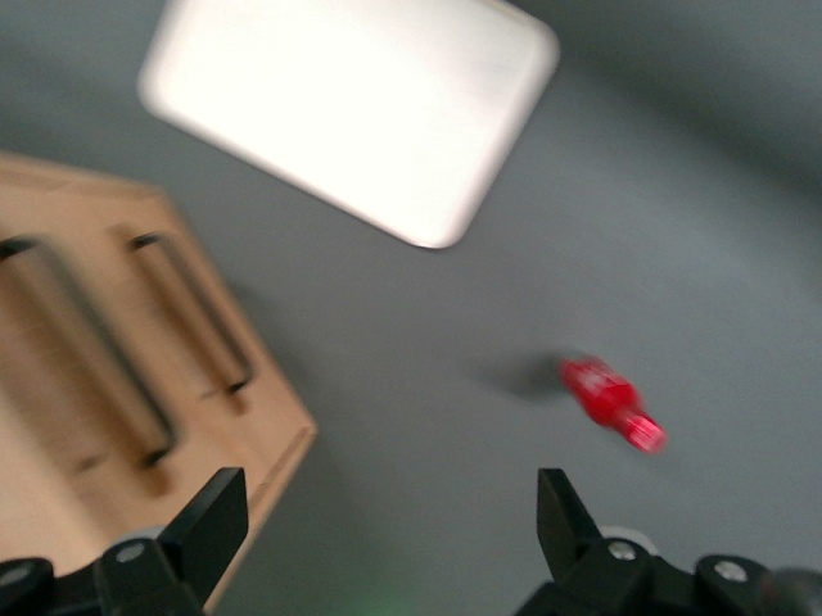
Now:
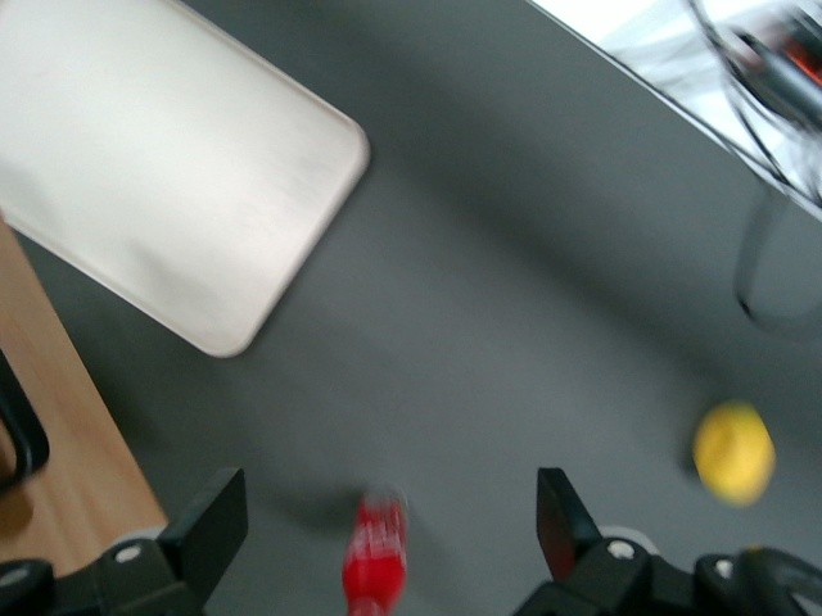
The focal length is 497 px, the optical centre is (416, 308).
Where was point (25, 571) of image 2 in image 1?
on the gripper
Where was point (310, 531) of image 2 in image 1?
[516, 397]
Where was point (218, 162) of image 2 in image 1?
[412, 72]
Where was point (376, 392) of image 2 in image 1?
[568, 266]
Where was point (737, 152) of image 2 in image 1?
out of view
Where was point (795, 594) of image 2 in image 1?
on the gripper
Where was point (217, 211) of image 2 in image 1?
[415, 117]
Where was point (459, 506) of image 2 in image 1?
[645, 361]
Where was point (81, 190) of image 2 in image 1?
[291, 112]
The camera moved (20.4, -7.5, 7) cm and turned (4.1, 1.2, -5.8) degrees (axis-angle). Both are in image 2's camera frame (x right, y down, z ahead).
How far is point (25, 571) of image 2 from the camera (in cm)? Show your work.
Match in image 1: it moves with the camera, so can't triangulate
Depth by eye ≈ 9.2 cm
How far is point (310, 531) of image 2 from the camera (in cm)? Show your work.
Match in image 1: (516, 397)
Lens distortion: small
Without the rotation = (516, 397) rotated by (-4.1, -1.2, 5.8) degrees = (495, 443)
Disparity in x = 495 - 310 = 185 px
Pixels from centre = 495 - 416 = 79 px
Depth = (focal length * move right - pixels from centre * move ahead) / disparity = (497 * 20.4 - 79 * 7) / 185 = (10138.8 - 553) / 185 = 9585.8 / 185 = 51.8 cm
